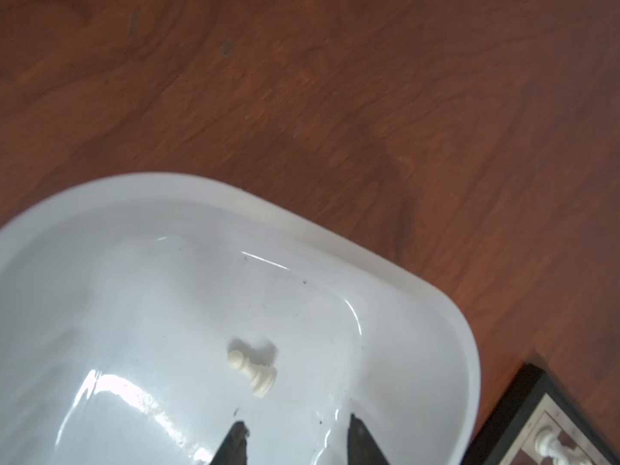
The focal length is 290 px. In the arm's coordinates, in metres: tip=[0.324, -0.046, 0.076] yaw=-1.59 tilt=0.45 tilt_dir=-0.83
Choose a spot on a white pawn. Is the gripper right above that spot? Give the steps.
White pawn: pixel (261, 374)
Spot straight below the gripper: (255, 353)
Gap right in the image ≈ 0.003 m
Gap up in the image ≈ -0.012 m
Image right, in the arm's axes = (cos(yaw), sin(yaw)) = (cos(-1.59), sin(-1.59)) = (-0.019, -1.000)
Image up, in the arm's axes = (-sin(yaw), cos(yaw)) = (1.000, -0.019)
Move = gap right × image right + gap up × image up = 0.003 × (-0.019, -1.000) + (-0.012) × (1.000, -0.019) = (-0.012, -0.003) m
New position = tip + move = (0.324, -0.046) + (-0.012, -0.003) = (0.312, -0.049) m
Length of the move = √((-0.012)² + (-0.003)²) = 0.012 m
Lined up (within 0.02 m)? 0.012 < 0.02, so yes
